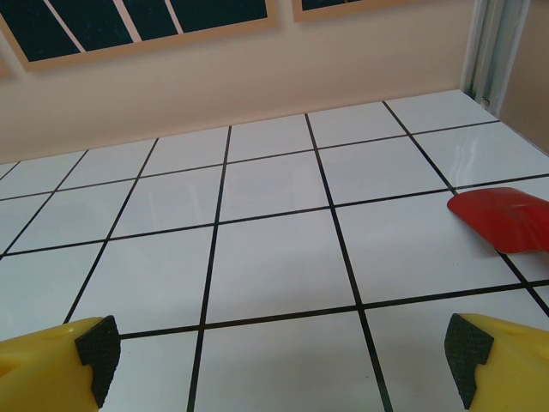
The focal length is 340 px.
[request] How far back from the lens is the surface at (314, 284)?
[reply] about 0.23 m
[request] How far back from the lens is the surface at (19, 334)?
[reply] about 0.23 m
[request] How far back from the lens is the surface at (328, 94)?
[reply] about 0.46 m
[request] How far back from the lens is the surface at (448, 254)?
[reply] about 0.23 m
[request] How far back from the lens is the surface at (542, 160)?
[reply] about 0.29 m
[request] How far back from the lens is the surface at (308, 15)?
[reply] about 0.41 m
